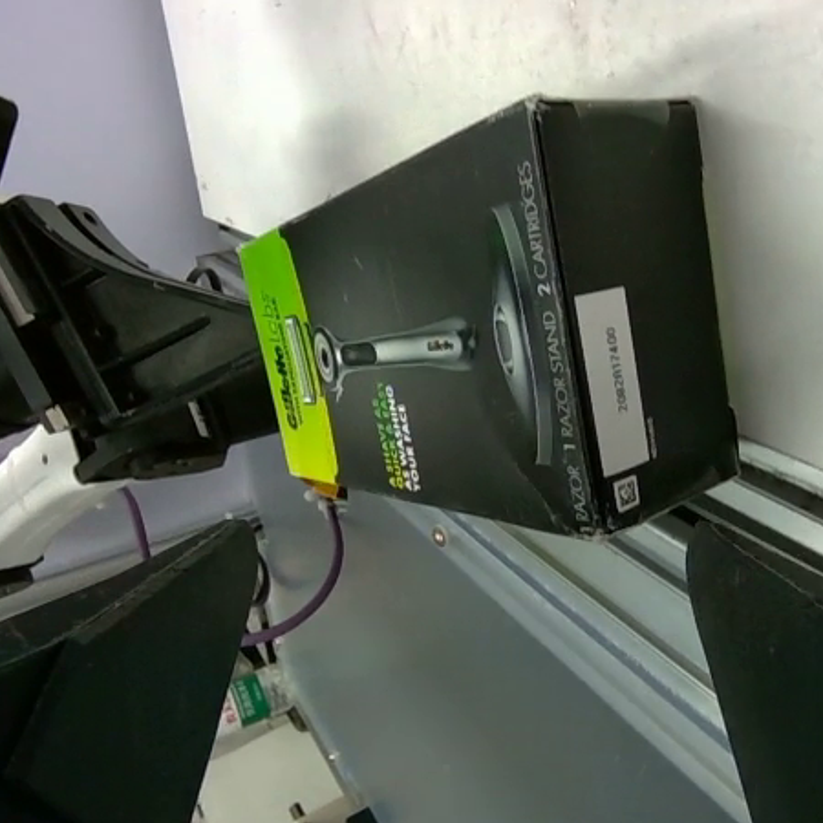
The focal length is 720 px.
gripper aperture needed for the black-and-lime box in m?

0.096

